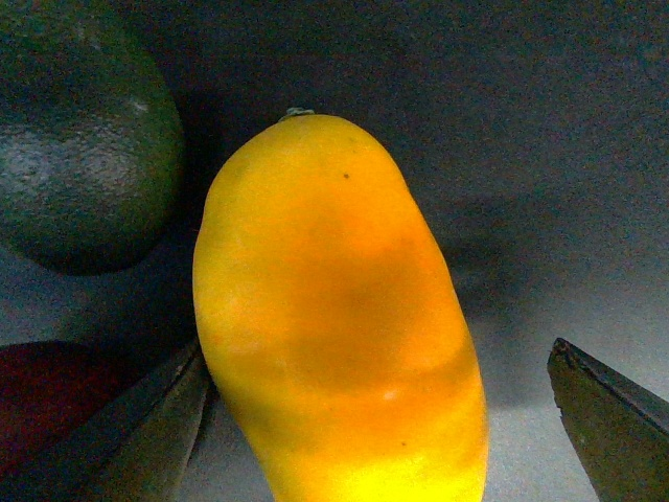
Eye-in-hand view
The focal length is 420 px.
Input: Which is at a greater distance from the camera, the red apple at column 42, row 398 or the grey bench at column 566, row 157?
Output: grey bench
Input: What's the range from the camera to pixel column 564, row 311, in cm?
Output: 13.0
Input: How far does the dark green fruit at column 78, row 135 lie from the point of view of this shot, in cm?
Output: 8.8
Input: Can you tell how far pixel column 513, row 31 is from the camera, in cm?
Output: 13.6
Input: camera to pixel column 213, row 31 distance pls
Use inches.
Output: 5.4
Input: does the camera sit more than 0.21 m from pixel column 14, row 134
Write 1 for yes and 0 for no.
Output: 0
